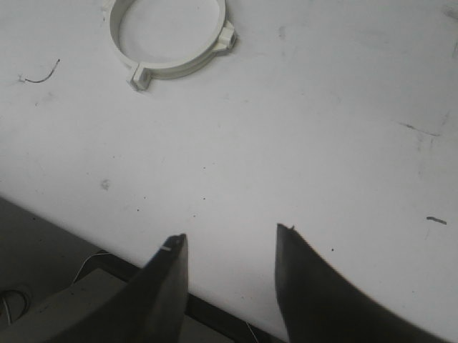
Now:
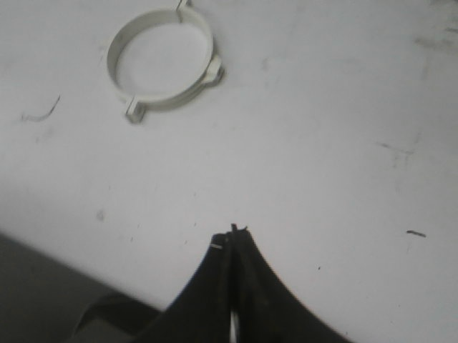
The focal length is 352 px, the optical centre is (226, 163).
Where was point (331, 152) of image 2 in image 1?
[350, 131]
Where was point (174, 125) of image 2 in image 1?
[183, 95]
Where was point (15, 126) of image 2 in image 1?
[11, 90]
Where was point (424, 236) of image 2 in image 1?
[445, 223]
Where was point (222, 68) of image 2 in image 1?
[235, 35]
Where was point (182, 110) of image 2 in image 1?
[191, 79]
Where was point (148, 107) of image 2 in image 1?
[154, 74]
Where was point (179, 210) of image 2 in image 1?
[185, 186]
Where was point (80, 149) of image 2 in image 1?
[81, 117]
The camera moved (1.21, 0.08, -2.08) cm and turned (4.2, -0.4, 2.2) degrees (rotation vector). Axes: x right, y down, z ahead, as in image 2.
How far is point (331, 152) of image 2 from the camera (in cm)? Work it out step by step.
In image 1: (350, 131)
Lens distortion: small
With the camera's turn undone = (350, 131) rotated by (-4.2, 0.4, -2.2) degrees = (351, 152)
Disparity in x = 351 - 331 = 20 px
Pixels from centre = 351 - 226 = 125 px
Depth = (focal length * move right - pixels from centre * move ahead) / disparity = (352 * 1.21 - 125 * (-2.08)) / 20 = (425.92 - (-260)) / 20 = 685.92 / 20 = 34.3 cm
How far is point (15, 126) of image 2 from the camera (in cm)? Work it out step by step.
In image 1: (11, 90)
Lens distortion: small
With the camera's turn undone = (11, 90) rotated by (-4.2, 0.4, -2.2) degrees = (15, 125)
Disparity in y = 125 - 126 = -1 px, too small to triangulate
Depth: about 40.9 cm
